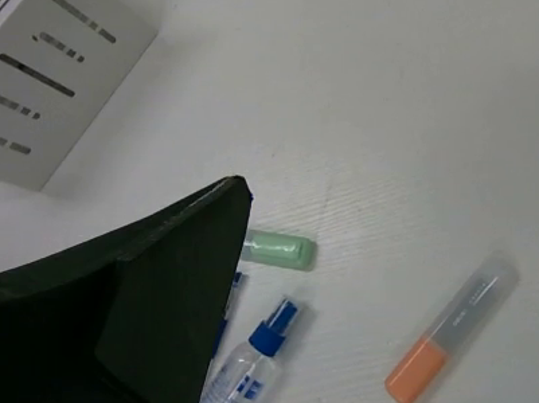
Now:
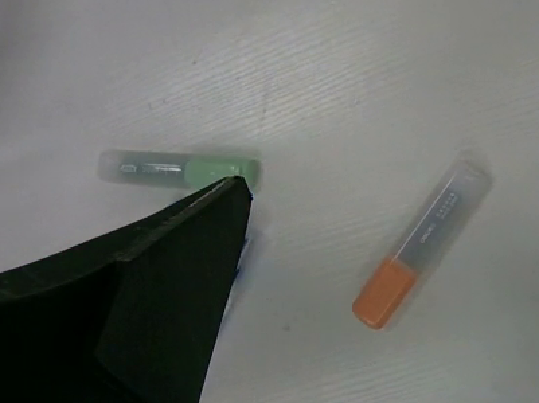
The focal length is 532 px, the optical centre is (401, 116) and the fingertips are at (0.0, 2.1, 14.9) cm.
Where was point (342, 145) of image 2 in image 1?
[390, 235]
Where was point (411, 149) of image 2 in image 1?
[451, 243]
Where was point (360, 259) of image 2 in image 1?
[397, 340]
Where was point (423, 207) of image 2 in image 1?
[457, 295]
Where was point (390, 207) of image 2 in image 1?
[428, 292]
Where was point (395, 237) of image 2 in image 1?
[431, 320]
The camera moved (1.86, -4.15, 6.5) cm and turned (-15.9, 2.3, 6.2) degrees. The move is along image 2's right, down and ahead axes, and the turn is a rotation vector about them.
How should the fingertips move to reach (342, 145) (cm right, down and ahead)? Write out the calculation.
Same point in image 1: (390, 235)
Lens distortion: small
With the camera's turn undone = (390, 235) rotated by (15.9, -2.3, -6.2) degrees = (374, 87)
Disparity in y = 87 − 145 = -58 px
Pixels from centre = 87 − 116 = -29 px
Depth = (focal length × move down − pixels from centre × move ahead) ÷ disparity = (532 × (-4.15) − (-29) × 6.5) ÷ (-58) = (-2207.8 − (-188.5)) ÷ (-58) = -2019.3 ÷ (-58) = 34.8 cm
Right of the camera = (x − centre x) × depth ÷ focal length = (342 − 401) × 34.8 ÷ 532 = -3.9 cm
Down from the camera = (y − centre y) × depth ÷ focal length = (145 − 116) × 34.8 ÷ 532 = 1.9 cm
From the fingertips = (right, down, depth) − fingertips = (-3.9, 1.9, 34.8) − (0.0, 2.1, 14.9) = (-3.9, -0.2, 19.9) cm
Would closing now pinch that exact spot? no
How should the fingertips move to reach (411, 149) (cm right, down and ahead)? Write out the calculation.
Same point in image 1: (451, 243)
Lens distortion: small
With the camera's turn undone = (451, 243) rotated by (15.9, -2.3, -6.2) degrees = (434, 88)
Disparity in y = 88 − 149 = -61 px
Pixels from centre = 88 − 116 = -28 px
Depth = (focal length × move down − pixels from centre × move ahead) ÷ disparity = (532 × (-4.15) − (-28) × 6.5) ÷ (-61) = (-2207.8 − (-182)) ÷ (-61) = -2025.8 ÷ (-61) = 33.2 cm
Right of the camera = (x − centre x) × depth ÷ focal length = (411 − 401) × 33.2 ÷ 532 = 0.6 cm
Down from the camera = (y − centre y) × depth ÷ focal length = (149 − 116) × 33.2 ÷ 532 = 2.1 cm
From the fingertips = (right, down, depth) − fingertips = (0.6, 2.1, 33.2) − (0.0, 2.1, 14.9) = (0.6, 0.0, 18.3) cm
Would closing now pinch that exact spot? no
